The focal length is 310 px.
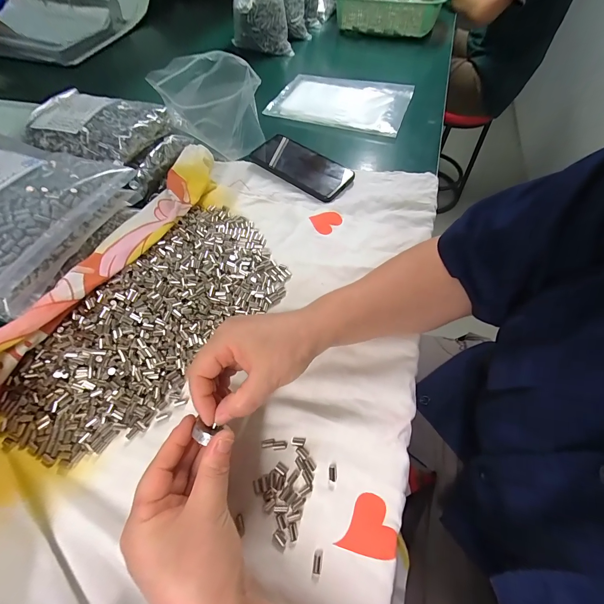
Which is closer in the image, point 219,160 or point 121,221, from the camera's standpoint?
point 121,221

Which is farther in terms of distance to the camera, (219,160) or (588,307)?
(219,160)

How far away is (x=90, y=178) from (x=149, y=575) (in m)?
0.362

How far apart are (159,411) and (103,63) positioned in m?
1.045

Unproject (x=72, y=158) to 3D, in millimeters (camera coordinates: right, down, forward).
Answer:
(-264, -166, 352)

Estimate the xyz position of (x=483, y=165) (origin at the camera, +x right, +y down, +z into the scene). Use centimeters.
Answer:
(83.0, -62.4, 140.0)

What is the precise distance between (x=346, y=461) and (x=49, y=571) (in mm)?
226

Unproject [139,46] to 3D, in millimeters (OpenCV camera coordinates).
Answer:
(-476, -751, 897)

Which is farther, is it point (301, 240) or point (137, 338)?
point (301, 240)

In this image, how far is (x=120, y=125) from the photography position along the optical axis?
39.2 centimetres

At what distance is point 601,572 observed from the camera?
0.161m

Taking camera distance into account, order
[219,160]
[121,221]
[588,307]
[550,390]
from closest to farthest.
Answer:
[588,307], [550,390], [121,221], [219,160]

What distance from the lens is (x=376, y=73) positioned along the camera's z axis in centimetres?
87.6

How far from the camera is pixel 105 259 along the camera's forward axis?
326 millimetres

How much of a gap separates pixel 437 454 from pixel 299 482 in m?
0.261

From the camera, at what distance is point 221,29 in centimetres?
101.0

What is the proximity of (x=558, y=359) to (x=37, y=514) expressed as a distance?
0.401 meters

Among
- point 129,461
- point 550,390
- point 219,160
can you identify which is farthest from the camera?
point 219,160

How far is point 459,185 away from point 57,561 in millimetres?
1787

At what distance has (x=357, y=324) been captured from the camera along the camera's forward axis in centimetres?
26.7

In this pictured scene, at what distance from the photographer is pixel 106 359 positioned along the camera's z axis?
300 mm

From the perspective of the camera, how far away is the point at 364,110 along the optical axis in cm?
58.1

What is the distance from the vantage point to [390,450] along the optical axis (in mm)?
269
